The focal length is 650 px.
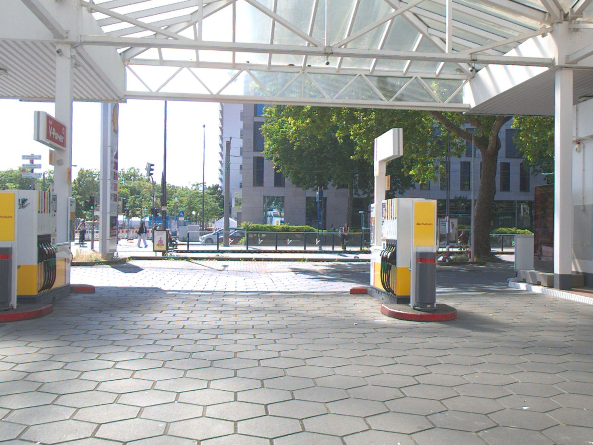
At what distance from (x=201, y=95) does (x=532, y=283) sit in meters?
10.5

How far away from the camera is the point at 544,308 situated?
11.9m

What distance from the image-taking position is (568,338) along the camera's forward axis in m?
8.54

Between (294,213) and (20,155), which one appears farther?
(294,213)

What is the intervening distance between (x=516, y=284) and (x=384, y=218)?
5.54 metres

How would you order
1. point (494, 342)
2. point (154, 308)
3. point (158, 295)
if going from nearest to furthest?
point (494, 342) < point (154, 308) < point (158, 295)

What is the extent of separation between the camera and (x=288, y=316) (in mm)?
10752

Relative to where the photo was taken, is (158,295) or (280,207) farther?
(280,207)

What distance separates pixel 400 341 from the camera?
8251 mm

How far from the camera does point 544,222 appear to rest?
53.3 feet

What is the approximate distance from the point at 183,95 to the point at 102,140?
288 inches

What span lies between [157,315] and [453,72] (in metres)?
13.0

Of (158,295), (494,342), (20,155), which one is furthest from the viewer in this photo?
(20,155)

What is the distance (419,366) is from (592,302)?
753 cm

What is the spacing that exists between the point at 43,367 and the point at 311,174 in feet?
201

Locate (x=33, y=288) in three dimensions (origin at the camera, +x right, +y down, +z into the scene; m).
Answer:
(-4.38, 1.05, 11.12)

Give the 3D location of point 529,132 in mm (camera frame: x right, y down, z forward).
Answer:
(12475, -4583, 34500)

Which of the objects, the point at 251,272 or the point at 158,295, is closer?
the point at 158,295

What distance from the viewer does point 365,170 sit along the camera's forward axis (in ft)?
229

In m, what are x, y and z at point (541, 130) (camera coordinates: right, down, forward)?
(14.63, -5.23, 38.49)

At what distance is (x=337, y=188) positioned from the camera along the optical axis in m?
64.9

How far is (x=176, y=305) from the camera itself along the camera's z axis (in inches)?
471

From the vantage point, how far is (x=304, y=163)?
204 feet
